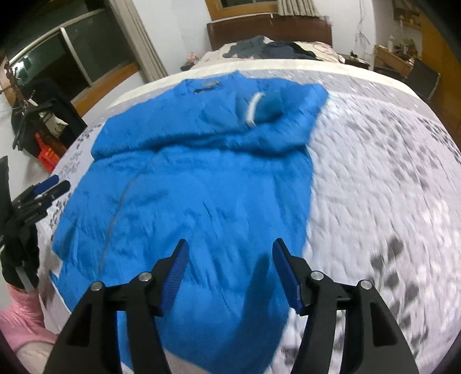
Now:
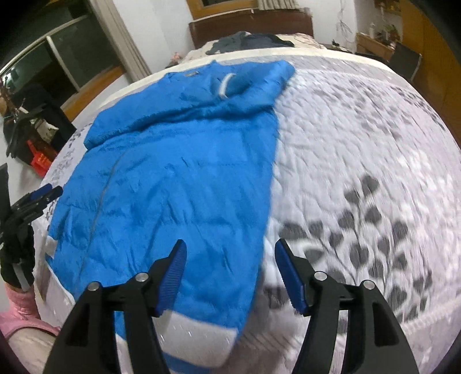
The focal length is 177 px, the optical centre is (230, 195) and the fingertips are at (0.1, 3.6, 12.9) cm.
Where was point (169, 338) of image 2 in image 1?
out of view
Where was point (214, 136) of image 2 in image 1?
[241, 178]
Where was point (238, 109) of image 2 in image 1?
[270, 147]
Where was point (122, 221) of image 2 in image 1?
[134, 265]
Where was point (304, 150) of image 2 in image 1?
[337, 205]
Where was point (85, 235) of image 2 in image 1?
[92, 266]
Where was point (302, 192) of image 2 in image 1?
[332, 256]
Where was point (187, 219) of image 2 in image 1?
[211, 283]
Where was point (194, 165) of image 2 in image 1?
[218, 218]
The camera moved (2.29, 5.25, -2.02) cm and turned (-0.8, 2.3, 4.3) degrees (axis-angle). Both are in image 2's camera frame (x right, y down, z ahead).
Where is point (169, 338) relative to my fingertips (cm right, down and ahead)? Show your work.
In image 1: out of view, so can't triangulate
Depth by eye ≈ 11.1 cm
Right of the camera ≈ -5.4 cm
Down from the camera ≈ 12.7 cm
Offset = (right, down, depth) − fingertips = (-5.4, 12.7, 11.1) − (0.1, 3.6, 12.9) = (-5.5, 9.1, -1.8) cm
Between the fingers? no
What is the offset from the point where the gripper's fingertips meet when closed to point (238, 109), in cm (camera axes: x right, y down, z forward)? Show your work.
In image 1: (270, 147)
Lens distortion: too large to triangulate
Depth by eye ≈ 21.7 cm
Right of the camera ≈ 1.0 cm
Down from the camera ≈ -11.6 cm
Offset = (right, down, depth) − fingertips = (1.0, -11.6, 21.7) − (0.1, 3.6, 12.9) = (0.9, -15.2, 8.8) cm
Between the fingers? no
